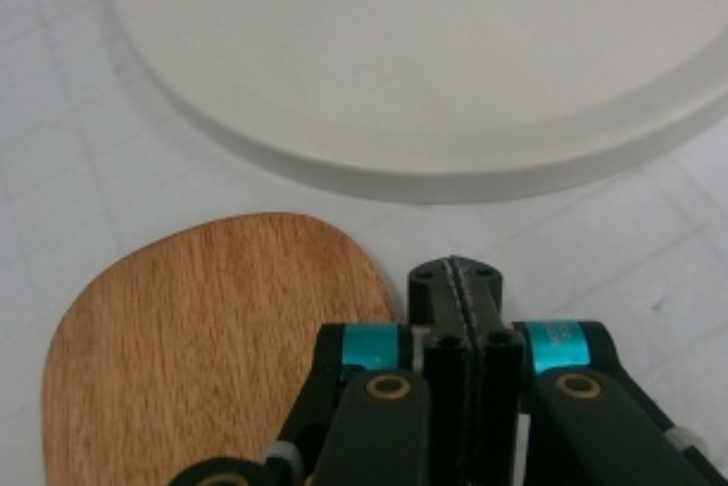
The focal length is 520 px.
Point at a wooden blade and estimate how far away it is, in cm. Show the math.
Position in the image: (203, 358)
Endpoints: (46, 465), (349, 239)
Size in pixels = √((349 - 46)² + (465 - 239)²) = 378 px
Actual size ≈ 7.8 cm
Distance from the camera = focal length × actual size / size in pixels = 520 × 7.8 / 378 = 10.7 cm
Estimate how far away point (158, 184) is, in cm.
13.3
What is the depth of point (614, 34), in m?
0.12
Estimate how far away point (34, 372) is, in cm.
11.8
